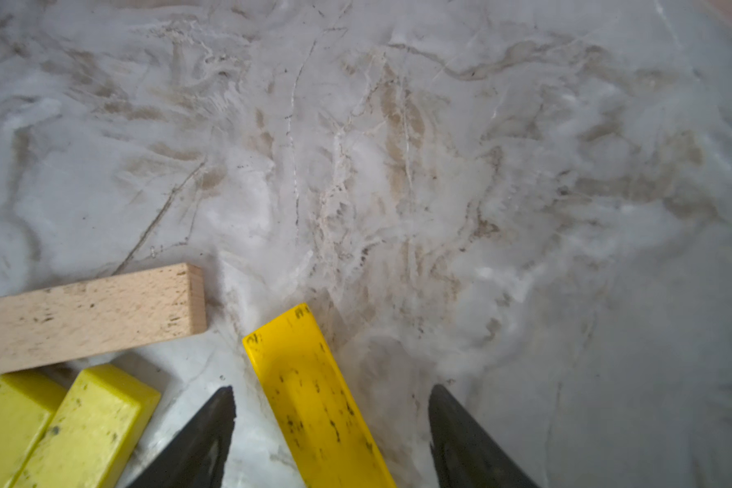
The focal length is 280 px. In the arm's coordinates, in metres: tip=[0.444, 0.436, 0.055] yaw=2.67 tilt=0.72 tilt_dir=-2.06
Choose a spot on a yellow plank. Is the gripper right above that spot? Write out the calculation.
Yellow plank: pixel (297, 349)
Going straight down, the gripper lands at: (333, 392)
Error right in the picture ≈ -0.015 m
Error up in the picture ≈ 0.015 m
Picture right, in the arm's axes = (cos(yaw), sin(yaw)) = (cos(2.67), sin(2.67)) = (-0.891, 0.454)
Picture up, in the arm's axes = (-sin(yaw), cos(yaw)) = (-0.454, -0.891)
Move = error right × picture right + error up × picture up = -0.015 × (-0.891, 0.454) + 0.015 × (-0.454, -0.891) = (0.007, -0.020) m
Goal = tip + move = (0.444, 0.436) + (0.007, -0.020) = (0.451, 0.416) m
Distance to move = √(0.007² + (-0.020)²) = 0.021 m
Lined up (within 0.02 m)? 0.021 ≥ 0.02, so no
